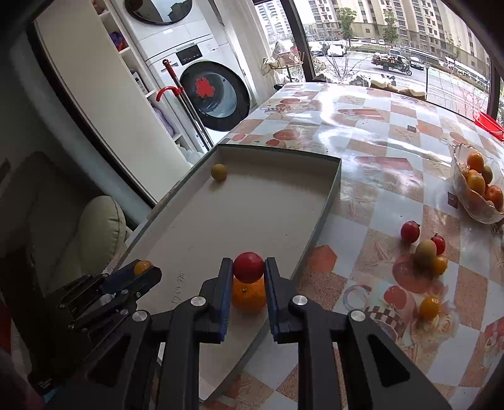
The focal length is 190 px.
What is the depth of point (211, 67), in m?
0.78
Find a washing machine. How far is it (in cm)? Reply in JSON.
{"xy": [207, 68], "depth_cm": 79.1}
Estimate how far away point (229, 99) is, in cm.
93.8
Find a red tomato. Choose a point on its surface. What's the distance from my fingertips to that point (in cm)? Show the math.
Where the fingertips would meet: at (248, 269), depth: about 12.9 cm
Red tomato: at (247, 265), depth: about 11.3 cm
Forward = object depth - fingertip depth = 11.3 - 12.9 = -1.6 cm
Right of the fingertips: about 0.0 cm
Down from the fingertips: about -0.7 cm
Total distance = sqrt(forward^2 + right^2 + down^2) = sqrt((-1.6)^2 + 0.0^2 + (-0.7)^2) = 1.7 cm
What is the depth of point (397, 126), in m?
0.25
